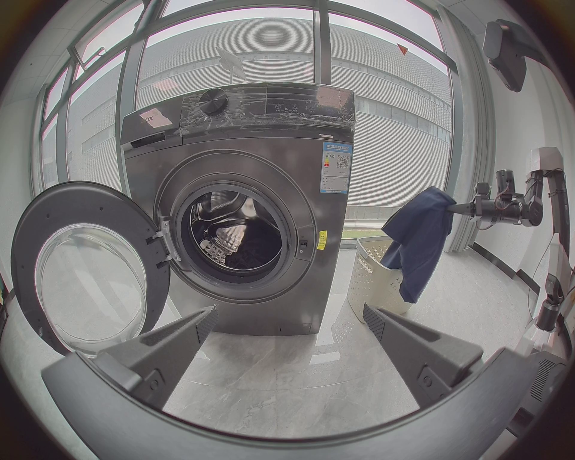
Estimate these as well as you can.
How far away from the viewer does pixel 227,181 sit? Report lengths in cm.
32.4
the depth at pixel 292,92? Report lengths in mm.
247
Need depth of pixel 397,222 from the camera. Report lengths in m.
0.373
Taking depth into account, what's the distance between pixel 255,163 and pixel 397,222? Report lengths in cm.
39.5
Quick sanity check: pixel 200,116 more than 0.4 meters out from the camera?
no
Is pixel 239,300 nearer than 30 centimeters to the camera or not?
no
